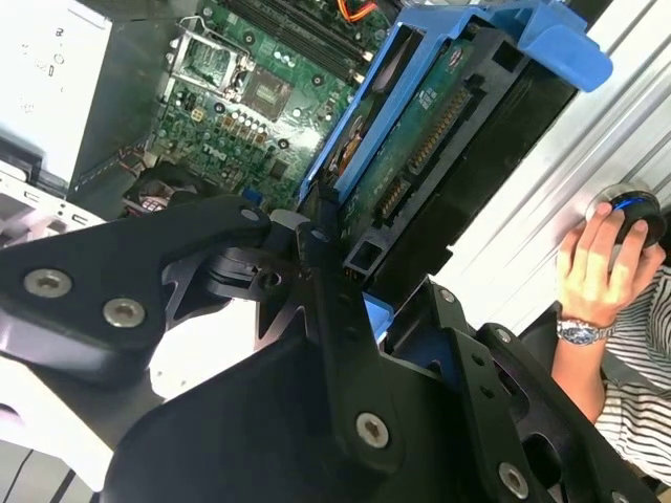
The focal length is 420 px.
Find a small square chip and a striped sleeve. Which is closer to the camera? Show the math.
Small square chip: pixel (266, 93), depth ≈ 41.9 cm
Striped sleeve: pixel (634, 419), depth ≈ 61.1 cm
Comparison: 41.9 < 61.1
Answer: small square chip
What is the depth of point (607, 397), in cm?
64.3
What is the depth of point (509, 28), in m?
0.107
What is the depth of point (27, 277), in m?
0.066
